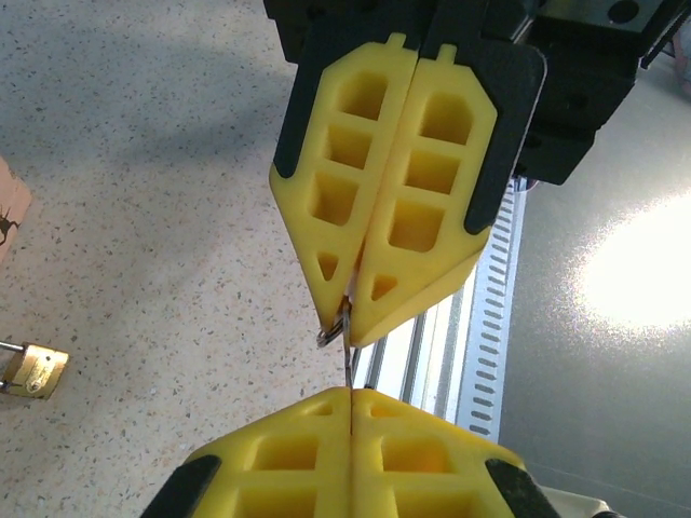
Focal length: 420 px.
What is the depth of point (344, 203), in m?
0.098
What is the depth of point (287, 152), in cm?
9.6
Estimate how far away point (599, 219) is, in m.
0.448
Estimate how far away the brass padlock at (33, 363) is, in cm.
24.6
